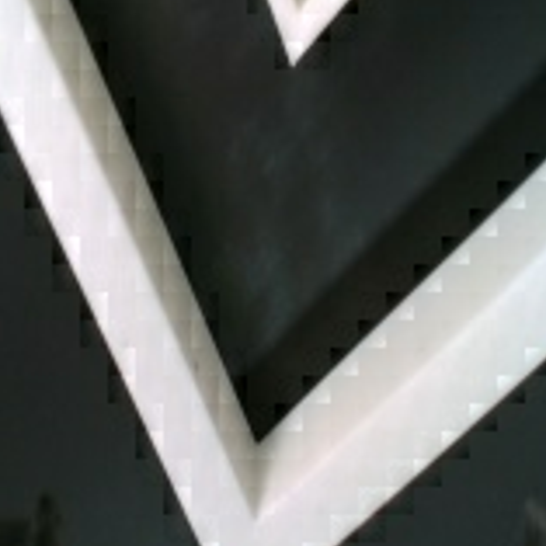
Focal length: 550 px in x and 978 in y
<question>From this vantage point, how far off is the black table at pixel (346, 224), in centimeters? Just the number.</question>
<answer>20.5</answer>
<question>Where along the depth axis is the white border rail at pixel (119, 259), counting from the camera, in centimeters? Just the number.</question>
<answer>17.6</answer>
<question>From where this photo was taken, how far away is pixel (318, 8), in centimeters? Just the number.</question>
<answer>16.1</answer>
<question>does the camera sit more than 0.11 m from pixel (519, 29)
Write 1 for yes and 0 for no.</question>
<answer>1</answer>
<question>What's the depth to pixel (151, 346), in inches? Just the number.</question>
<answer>7.2</answer>
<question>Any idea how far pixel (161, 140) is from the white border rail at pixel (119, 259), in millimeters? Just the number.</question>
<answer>34</answer>
